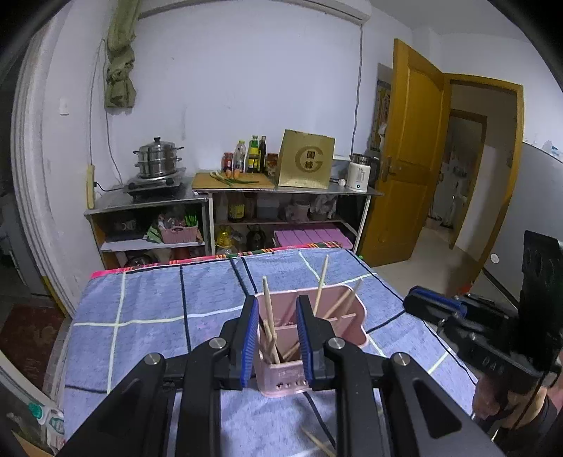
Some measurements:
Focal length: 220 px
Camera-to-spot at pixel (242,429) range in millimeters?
219 mm.
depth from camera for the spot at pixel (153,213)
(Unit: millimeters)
1114 mm.
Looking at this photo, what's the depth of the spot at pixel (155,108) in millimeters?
1049 mm.
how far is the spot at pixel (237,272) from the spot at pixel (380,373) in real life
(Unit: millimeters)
472 mm.
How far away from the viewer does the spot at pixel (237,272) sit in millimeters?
515 mm.
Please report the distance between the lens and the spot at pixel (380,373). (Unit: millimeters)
64 mm.
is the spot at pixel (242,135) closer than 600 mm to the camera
No.
